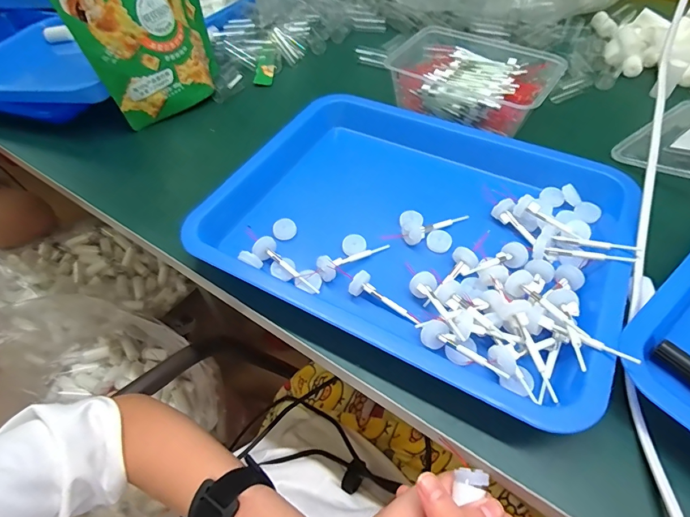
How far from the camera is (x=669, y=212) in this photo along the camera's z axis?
376mm

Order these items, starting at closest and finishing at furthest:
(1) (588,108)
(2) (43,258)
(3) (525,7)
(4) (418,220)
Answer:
1. (4) (418,220)
2. (1) (588,108)
3. (3) (525,7)
4. (2) (43,258)

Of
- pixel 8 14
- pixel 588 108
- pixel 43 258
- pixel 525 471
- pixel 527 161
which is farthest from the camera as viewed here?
pixel 43 258

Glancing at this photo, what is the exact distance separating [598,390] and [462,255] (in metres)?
0.130

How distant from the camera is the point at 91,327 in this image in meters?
0.748

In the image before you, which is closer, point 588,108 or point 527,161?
point 527,161

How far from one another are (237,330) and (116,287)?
0.340m

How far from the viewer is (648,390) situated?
0.250 metres

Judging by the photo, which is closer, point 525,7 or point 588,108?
point 588,108

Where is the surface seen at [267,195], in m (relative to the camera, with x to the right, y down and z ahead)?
(-0.078, -0.063, 0.401)

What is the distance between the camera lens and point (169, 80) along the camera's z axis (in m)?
0.465

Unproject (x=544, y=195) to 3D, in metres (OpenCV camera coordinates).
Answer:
(0.187, -0.059, 0.382)

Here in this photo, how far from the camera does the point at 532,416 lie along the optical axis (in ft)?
0.777

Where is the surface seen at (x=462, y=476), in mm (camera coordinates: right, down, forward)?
(74, 137, 255)

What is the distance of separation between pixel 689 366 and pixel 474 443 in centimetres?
15.2

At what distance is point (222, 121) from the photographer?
501 mm

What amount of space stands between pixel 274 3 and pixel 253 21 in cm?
4.7

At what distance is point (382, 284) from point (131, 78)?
1.188 ft

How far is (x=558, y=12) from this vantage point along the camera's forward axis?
1.856 ft

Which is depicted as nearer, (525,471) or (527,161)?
(525,471)

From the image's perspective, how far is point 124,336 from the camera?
0.729 m

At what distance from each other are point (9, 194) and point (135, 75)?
561 millimetres

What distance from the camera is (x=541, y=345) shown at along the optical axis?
27.7 centimetres
